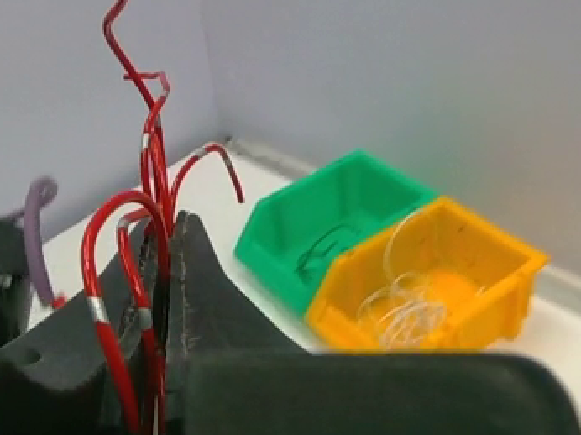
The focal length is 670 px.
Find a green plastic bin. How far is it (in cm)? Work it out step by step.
Pixel: (301, 225)
Edges: (259, 277), (384, 165)
Span in pixels = √((384 − 259)² + (277 − 165)²) = 168 px
Actual span ≈ 18.1 cm
Depth = focal length × actual span / span in pixels = 670 × 18.1 / 168 = 72.2 cm
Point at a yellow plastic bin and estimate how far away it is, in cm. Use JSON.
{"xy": [439, 283], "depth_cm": 65.3}
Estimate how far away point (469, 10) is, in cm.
59.8
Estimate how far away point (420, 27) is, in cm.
64.7
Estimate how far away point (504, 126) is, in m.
0.63
